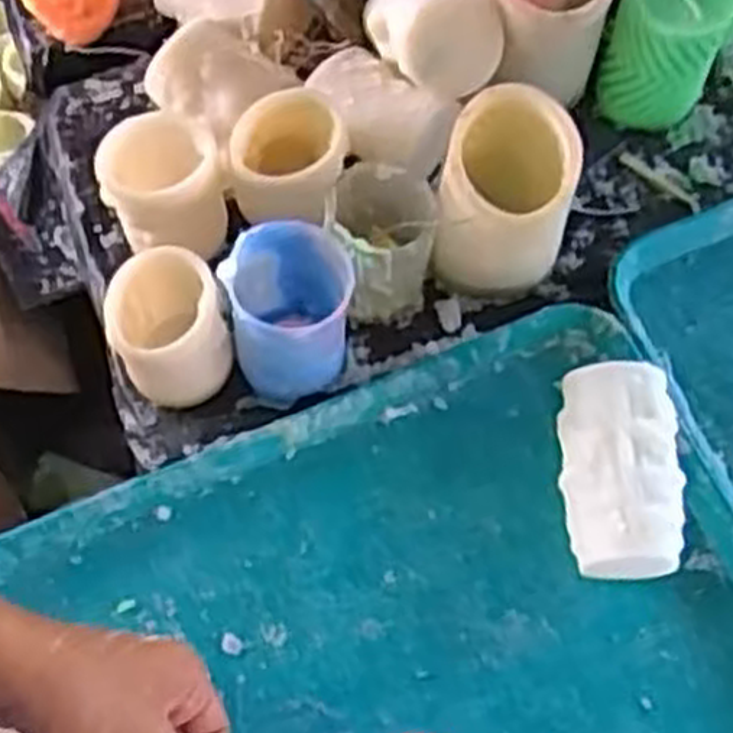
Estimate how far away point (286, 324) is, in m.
0.642
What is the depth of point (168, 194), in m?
0.679
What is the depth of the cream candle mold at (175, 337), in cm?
68.0
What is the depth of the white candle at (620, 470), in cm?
65.2
